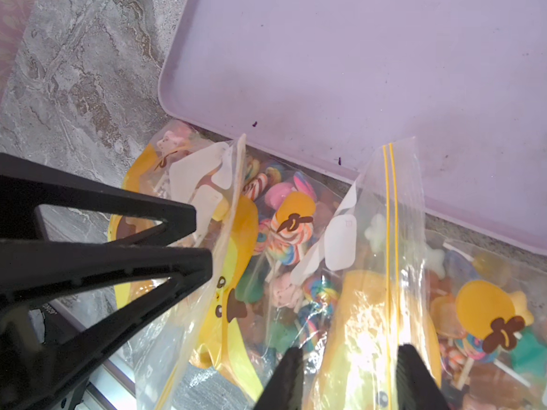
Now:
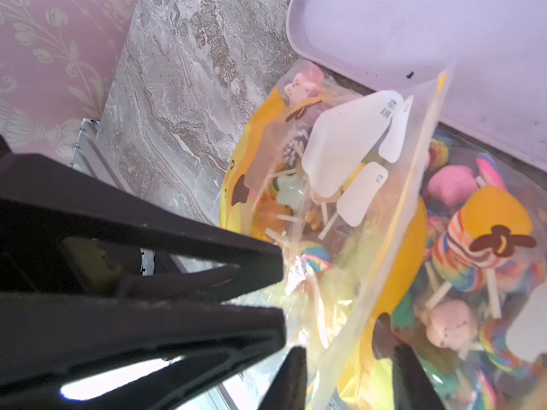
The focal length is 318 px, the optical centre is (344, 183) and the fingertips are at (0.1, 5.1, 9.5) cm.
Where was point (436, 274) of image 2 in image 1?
[271, 258]
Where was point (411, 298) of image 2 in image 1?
[259, 280]
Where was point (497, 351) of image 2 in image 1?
[314, 299]
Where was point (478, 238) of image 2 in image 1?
[282, 224]
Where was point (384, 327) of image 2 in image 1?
[231, 298]
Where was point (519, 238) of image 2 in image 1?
[304, 218]
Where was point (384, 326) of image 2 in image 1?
[231, 297]
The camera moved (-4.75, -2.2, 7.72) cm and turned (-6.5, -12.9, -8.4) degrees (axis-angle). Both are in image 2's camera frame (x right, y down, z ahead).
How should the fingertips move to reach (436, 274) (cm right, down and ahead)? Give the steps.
In image 1: (271, 258)
Lens distortion: small
Corrected for the turn = (271, 258) rotated by (6.5, 12.9, 8.4) degrees = (337, 213)
Shift in x = 337 − 436 = -99 px
Pixels from centre = 337 − 344 = -7 px
Depth = (focal length × move right − pixels from centre × move ahead) / shift = (318 × (-4.75) − (-7) × 7.72) / (-99) = (-1510.5 − (-54.04)) / (-99) = -1456.46 / (-99) = 14.7 cm
Right of the camera ≈ 4.3 cm
Down from the camera ≈ 3.9 cm
Offset = (right, down, depth) − fingertips = (4.3, 3.9, 14.7) − (0.1, 5.1, 9.5) = (4.2, -1.2, 5.2) cm
If I closed now, would that point be between the fingertips? no
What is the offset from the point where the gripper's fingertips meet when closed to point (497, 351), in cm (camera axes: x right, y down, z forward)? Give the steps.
In image 1: (314, 299)
Lens distortion: small
Corrected for the turn = (314, 299) rotated by (6.5, 12.9, 8.4) degrees = (372, 259)
Shift in x = 372 − 497 = -125 px
Pixels from centre = 372 − 344 = 28 px
Depth = (focal length × move right − pixels from centre × move ahead) / shift = (318 × (-4.75) − 28 × 7.72) / (-125) = (-1510.5 − 216.16) / (-125) = -1726.66 / (-125) = 13.8 cm
Right of the camera ≈ 6.6 cm
Down from the camera ≈ 6.8 cm
Offset = (right, down, depth) − fingertips = (6.6, 6.8, 13.8) − (0.1, 5.1, 9.5) = (6.5, 1.7, 4.3) cm
If I closed now, would that point be between the fingertips? no
